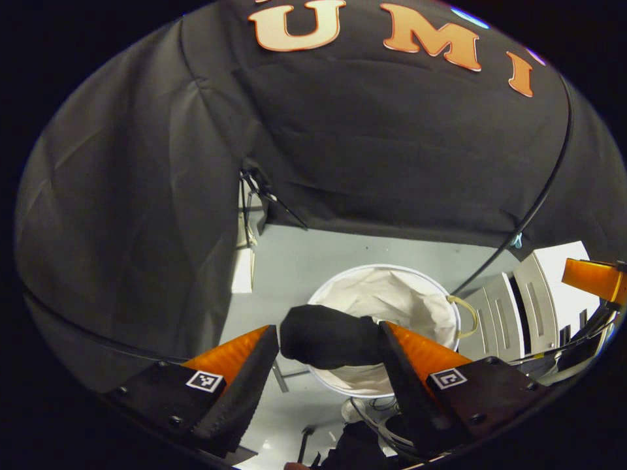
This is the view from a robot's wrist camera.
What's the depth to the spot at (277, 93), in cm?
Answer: ~59.3 centimetres.
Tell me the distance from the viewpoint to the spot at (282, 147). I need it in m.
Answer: ~0.827 metres.
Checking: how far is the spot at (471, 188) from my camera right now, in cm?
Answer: ~72.3 centimetres.
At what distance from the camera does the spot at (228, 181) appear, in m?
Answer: ~0.866 metres.
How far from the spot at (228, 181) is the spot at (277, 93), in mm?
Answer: ~487 millimetres.
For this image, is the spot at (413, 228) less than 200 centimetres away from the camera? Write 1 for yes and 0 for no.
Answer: 1
